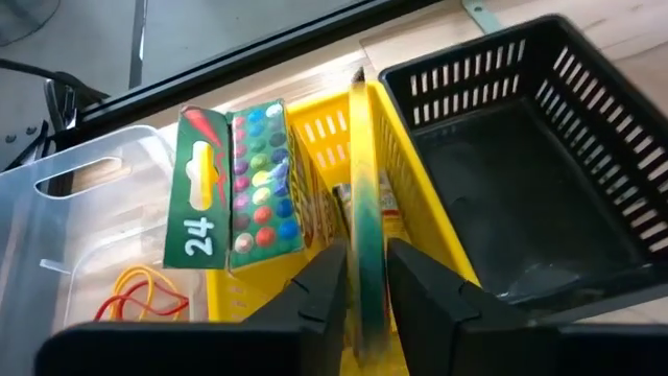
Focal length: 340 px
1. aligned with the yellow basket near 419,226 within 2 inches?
yes
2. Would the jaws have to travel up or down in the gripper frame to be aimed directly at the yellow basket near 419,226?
down
